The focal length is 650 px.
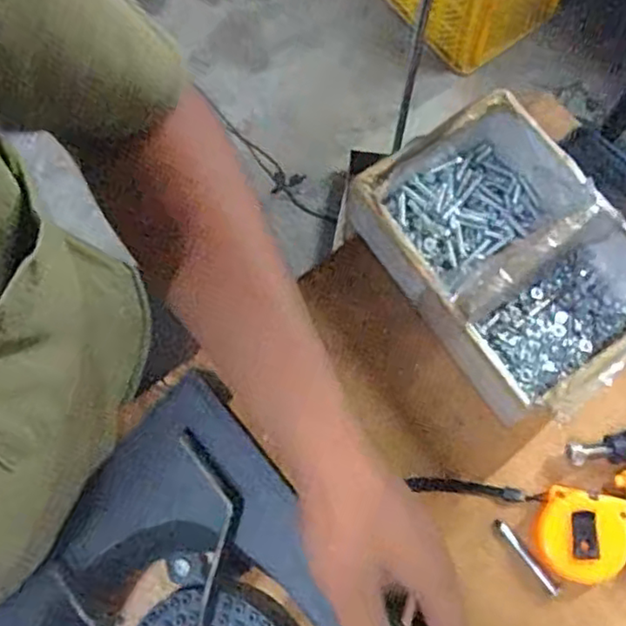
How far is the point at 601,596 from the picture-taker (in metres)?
0.467

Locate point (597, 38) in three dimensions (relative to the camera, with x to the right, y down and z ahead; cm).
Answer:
(65.8, -63.2, 148.1)

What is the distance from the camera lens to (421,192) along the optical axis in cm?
53.6

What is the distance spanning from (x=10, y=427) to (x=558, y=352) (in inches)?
15.59

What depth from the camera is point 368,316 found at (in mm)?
539

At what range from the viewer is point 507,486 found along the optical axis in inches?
19.33

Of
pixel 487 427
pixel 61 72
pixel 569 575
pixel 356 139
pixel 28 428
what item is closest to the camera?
pixel 61 72

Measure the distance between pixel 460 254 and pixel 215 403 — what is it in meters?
0.249

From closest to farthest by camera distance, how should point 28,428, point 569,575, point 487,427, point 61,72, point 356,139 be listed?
1. point 61,72
2. point 28,428
3. point 569,575
4. point 487,427
5. point 356,139

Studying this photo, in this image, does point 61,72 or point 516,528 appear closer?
point 61,72

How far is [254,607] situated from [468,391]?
22.9 centimetres

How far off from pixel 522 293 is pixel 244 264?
0.269m

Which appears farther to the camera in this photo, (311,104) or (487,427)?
(311,104)

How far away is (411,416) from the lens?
1.700 feet

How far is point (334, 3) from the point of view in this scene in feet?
5.360

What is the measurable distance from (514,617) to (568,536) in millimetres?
74

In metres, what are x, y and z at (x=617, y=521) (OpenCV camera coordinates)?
(0.221, 0.151, 0.456)

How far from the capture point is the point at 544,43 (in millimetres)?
1522

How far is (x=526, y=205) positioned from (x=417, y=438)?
0.216 meters

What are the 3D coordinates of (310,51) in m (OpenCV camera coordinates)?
(-0.004, -0.648, 1.634)

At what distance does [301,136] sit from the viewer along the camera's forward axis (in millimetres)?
1601

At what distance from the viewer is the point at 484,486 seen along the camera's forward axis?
0.493 metres

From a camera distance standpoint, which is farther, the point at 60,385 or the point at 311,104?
the point at 311,104
